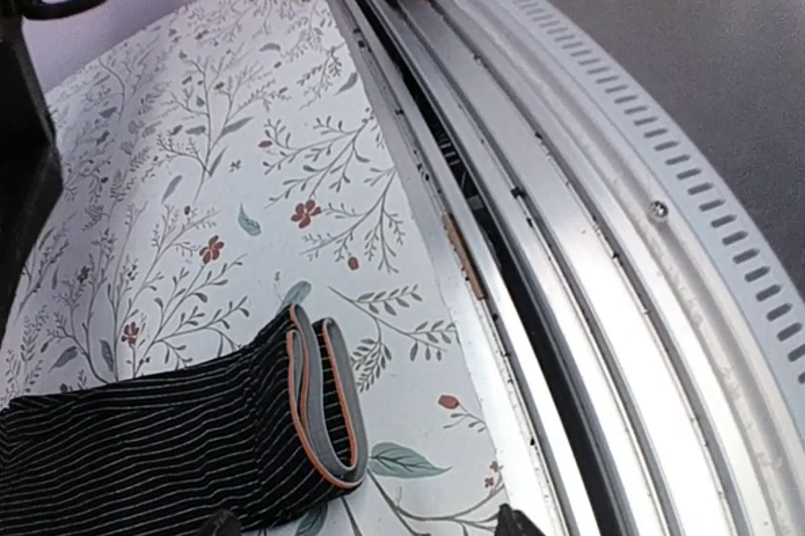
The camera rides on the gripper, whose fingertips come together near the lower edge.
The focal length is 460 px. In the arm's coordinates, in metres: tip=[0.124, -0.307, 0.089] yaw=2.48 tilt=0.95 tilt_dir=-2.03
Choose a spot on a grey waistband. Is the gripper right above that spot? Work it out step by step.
Grey waistband: at (327, 405)
Spot straight below the gripper: (431, 526)
Offset right in the image ≈ -0.037 m
Offset up in the image ≈ 0.050 m
Image right, in the arm's axes = (cos(yaw), sin(yaw)) = (cos(2.48), sin(2.48)) = (-0.789, 0.614)
Image up, in the arm's axes = (-sin(yaw), cos(yaw)) = (-0.614, -0.789)
Move = offset right × image right + offset up × image up = -0.037 × (-0.789, 0.614) + 0.050 × (-0.614, -0.789) = (-0.002, -0.062) m
New position = tip + move = (0.124, -0.307) + (-0.002, -0.062) = (0.122, -0.369) m
Length of the move = √((-0.002)² + (-0.062)²) = 0.062 m
Lined up (within 0.02 m)? 0.062 ≥ 0.02, so no
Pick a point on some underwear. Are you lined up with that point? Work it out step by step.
Underwear: at (141, 450)
Spot straight below the gripper: (431, 526)
Offset right in the image ≈ -0.144 m
Offset up in the image ≈ 0.031 m
Image right, in the arm's axes = (cos(yaw), sin(yaw)) = (cos(2.48), sin(2.48)) = (-0.789, 0.614)
Image up, in the arm's axes = (-sin(yaw), cos(yaw)) = (-0.614, -0.789)
Move = offset right × image right + offset up × image up = -0.144 × (-0.789, 0.614) + 0.031 × (-0.614, -0.789) = (0.095, -0.113) m
New position = tip + move = (0.124, -0.307) + (0.095, -0.113) = (0.219, -0.420) m
Length of the move = √(0.095² + (-0.113)²) = 0.148 m
Lined up (within 0.02 m)? 0.148 ≥ 0.02, so no
